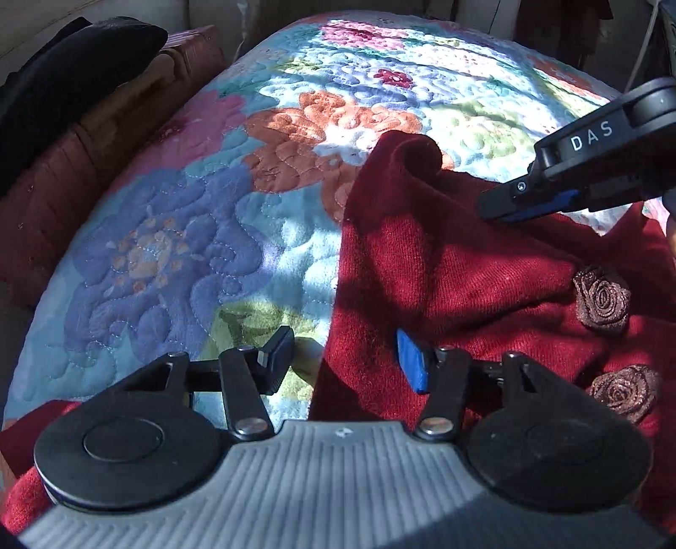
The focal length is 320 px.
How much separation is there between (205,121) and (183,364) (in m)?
0.240

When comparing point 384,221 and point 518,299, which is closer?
point 518,299

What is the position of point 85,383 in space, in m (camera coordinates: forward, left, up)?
(0.124, 0.145, -0.069)

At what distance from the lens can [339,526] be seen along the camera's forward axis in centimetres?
3.7

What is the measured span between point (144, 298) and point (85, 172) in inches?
6.06

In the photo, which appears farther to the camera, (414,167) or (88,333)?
(414,167)

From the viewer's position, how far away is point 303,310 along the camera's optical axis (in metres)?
0.165

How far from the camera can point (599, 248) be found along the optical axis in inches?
7.05

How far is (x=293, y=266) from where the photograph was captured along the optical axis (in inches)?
7.02

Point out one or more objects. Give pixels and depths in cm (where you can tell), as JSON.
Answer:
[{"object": "black cloth", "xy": [71, 63]}, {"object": "flowered quilt", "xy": [190, 253], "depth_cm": 17.5}, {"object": "dark red knit garment", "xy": [444, 262], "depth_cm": 16.7}]

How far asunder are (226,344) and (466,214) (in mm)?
156

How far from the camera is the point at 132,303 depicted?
154mm

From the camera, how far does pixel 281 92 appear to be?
0.934ft

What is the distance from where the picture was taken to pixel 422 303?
15.5 cm

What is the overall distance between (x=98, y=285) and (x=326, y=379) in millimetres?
152

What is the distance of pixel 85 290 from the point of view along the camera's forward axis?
0.152 meters

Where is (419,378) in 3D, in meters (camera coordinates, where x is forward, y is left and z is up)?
(0.100, -0.026, -0.040)

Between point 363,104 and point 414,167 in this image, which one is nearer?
point 414,167
